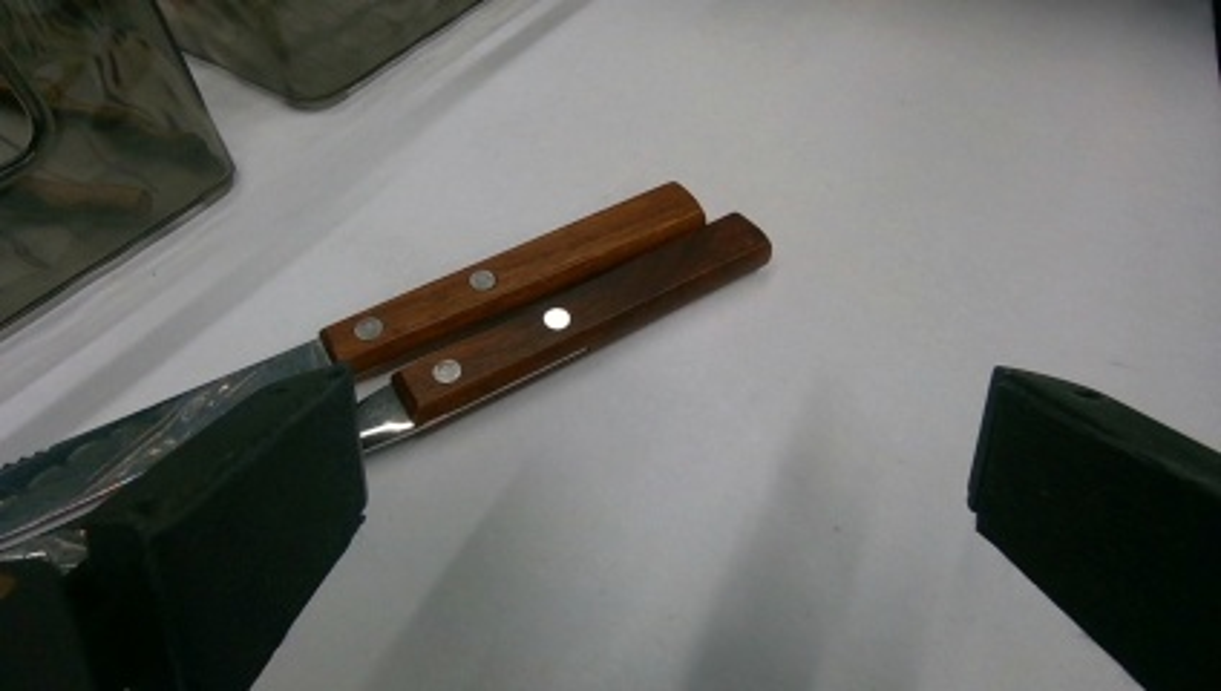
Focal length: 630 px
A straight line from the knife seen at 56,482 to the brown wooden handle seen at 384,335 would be 0.063 m long.
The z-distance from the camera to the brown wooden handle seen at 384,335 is 0.134 m.
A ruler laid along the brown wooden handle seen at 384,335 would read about 0.095 m.
